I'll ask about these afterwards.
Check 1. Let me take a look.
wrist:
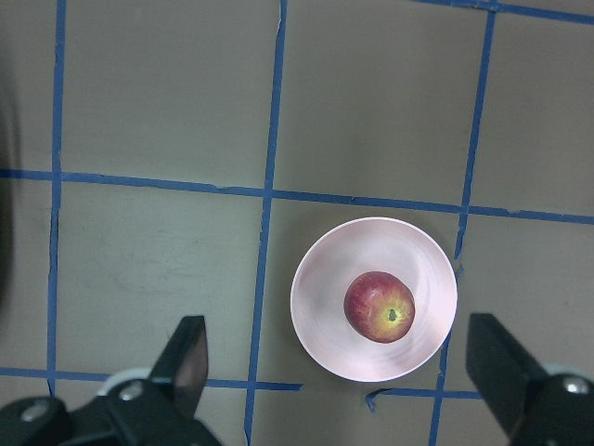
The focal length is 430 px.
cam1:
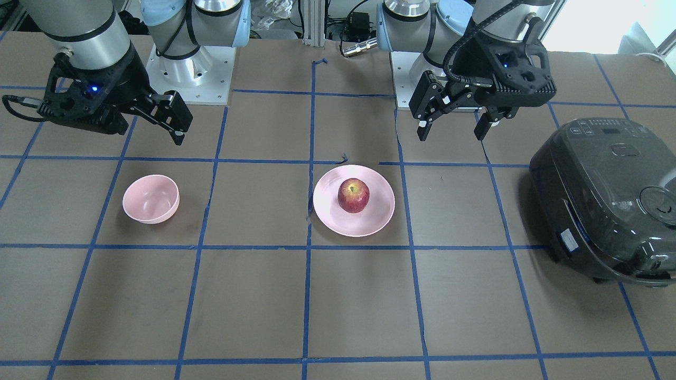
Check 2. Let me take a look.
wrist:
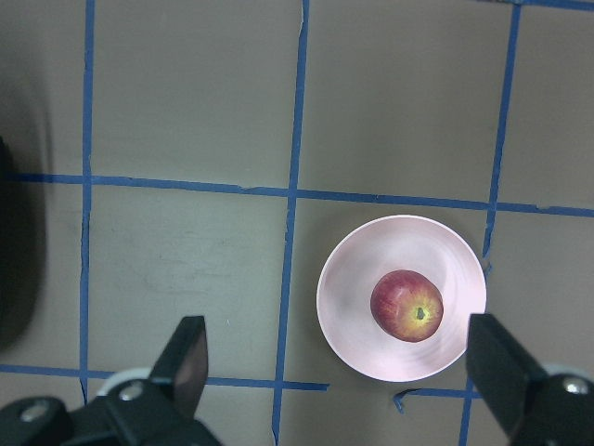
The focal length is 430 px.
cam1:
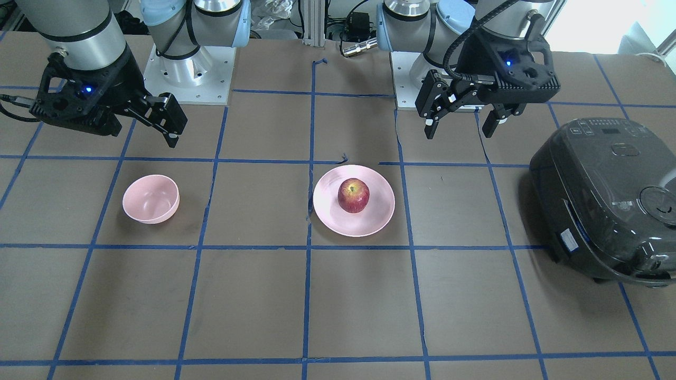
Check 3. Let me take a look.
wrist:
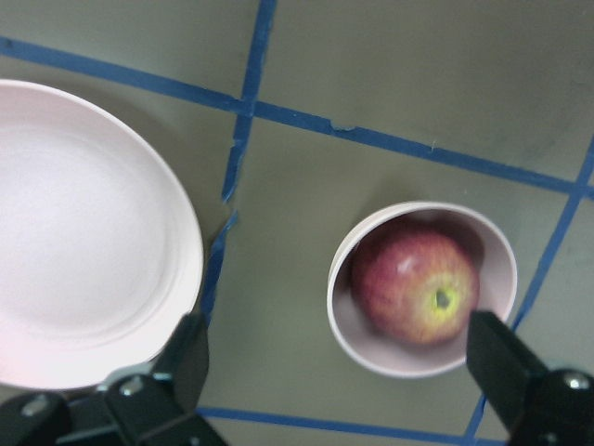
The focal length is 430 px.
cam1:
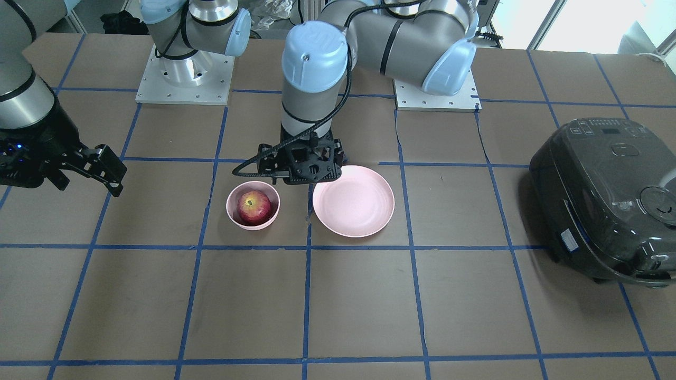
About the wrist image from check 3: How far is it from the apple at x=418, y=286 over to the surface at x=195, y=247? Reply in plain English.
The distance separating the apple at x=418, y=286 and the surface at x=195, y=247 is roughly 5.3 inches.

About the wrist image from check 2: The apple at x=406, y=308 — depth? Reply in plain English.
The camera sees the apple at x=406, y=308 at a depth of 17.7 inches.

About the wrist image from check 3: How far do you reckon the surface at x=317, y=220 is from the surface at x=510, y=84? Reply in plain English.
In the real scene, the surface at x=317, y=220 and the surface at x=510, y=84 are separated by 6.1 inches, point to point.

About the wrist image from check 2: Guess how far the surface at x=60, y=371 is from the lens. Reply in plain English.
The distance from the camera to the surface at x=60, y=371 comes out to 20.7 inches.

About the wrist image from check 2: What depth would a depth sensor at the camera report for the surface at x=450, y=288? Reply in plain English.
The distance from the camera to the surface at x=450, y=288 comes out to 20.5 inches.

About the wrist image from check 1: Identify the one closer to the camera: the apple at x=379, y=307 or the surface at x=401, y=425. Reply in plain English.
Of the apple at x=379, y=307 and the surface at x=401, y=425, the lower depth value goes to the apple at x=379, y=307.

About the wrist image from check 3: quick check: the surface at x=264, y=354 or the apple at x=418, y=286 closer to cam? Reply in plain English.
Out of the surface at x=264, y=354 and the apple at x=418, y=286, closest to the camera is the apple at x=418, y=286.

